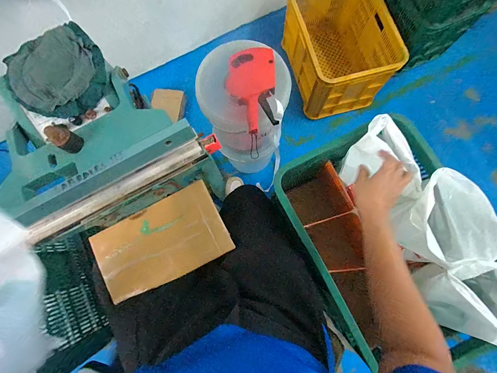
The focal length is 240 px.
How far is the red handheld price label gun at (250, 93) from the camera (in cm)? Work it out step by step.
Edge pixels: (248, 48), (254, 134)
True size ~ 22.5 cm
Apparent size = sqrt((254 - 248)**2 + (134 - 48)**2) = 86 px
Distance = focal length * true size / apparent size = 240 * 22.5 / 86 = 62.8 cm
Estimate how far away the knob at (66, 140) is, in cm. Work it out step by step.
Edge pixels: (47, 126), (80, 150)
True size ~ 6.2 cm
Apparent size = sqrt((80 - 47)**2 + (150 - 126)**2) = 41 px
Distance = focal length * true size / apparent size = 240 * 6.2 / 41 = 36.3 cm
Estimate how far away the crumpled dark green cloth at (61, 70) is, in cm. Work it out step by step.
Edge pixels: (14, 99), (101, 52)
True size ~ 17.6 cm
Apparent size = sqrt((101 - 14)**2 + (99 - 52)**2) = 99 px
Distance = focal length * true size / apparent size = 240 * 17.6 / 99 = 42.7 cm
